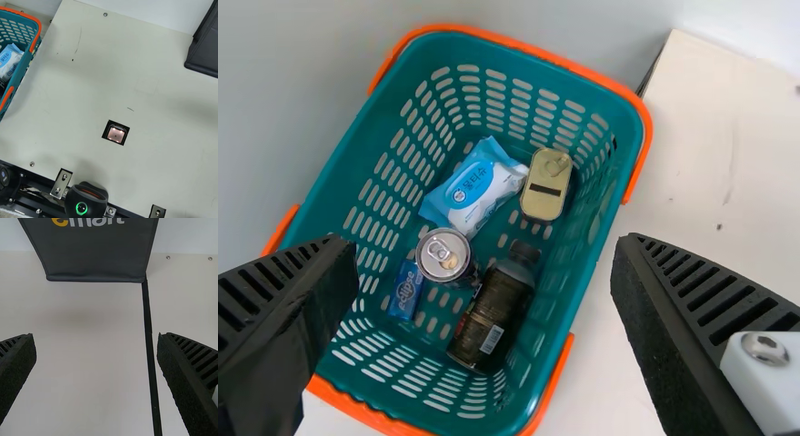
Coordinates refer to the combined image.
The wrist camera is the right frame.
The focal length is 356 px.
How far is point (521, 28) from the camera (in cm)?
54.0
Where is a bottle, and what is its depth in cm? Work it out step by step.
Position in the image: (495, 314)
Edges: (468, 368), (529, 246)
Size in the image = sqrt((529 - 468)**2 + (368 - 246)**2) = 136 px
Real size ~ 16.2 cm
Distance from the camera = focal length * real size / size in the image = 356 * 16.2 / 136 = 42.4 cm
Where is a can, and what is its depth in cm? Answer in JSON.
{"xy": [446, 257], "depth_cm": 34.9}
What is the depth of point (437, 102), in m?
0.440
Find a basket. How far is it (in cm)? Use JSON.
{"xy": [346, 396], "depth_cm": 29.0}
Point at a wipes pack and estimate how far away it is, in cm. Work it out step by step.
Position in the image: (473, 186)
Edges: (453, 172), (494, 210)
Size in the image = sqrt((494 - 453)**2 + (210 - 172)**2) = 56 px
Real size ~ 7.6 cm
Distance from the camera = focal length * real size / size in the image = 356 * 7.6 / 56 = 48.3 cm
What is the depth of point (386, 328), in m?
0.461
